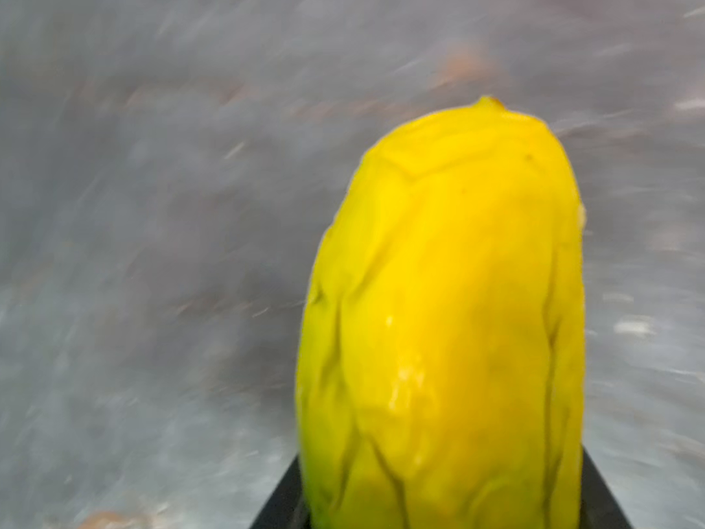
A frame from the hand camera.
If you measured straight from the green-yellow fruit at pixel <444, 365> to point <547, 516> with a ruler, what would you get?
1.0 in
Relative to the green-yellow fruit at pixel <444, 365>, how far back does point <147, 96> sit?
3.0 in
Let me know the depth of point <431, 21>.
4.8 in
